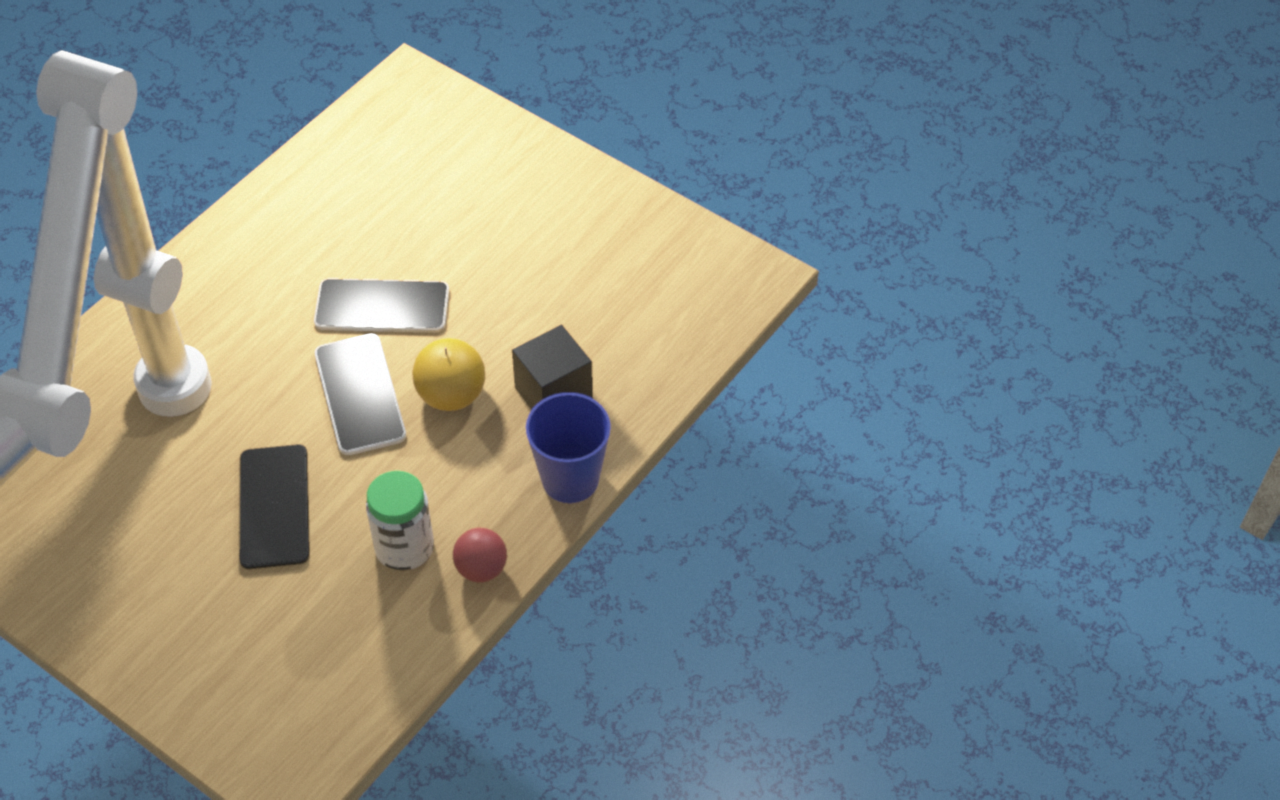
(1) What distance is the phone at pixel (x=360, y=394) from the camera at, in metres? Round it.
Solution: about 2.1 m
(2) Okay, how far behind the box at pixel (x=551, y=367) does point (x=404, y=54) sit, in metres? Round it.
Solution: about 0.4 m
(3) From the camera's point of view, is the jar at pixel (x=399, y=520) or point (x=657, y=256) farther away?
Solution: point (x=657, y=256)
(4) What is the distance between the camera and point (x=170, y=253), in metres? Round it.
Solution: about 2.2 m
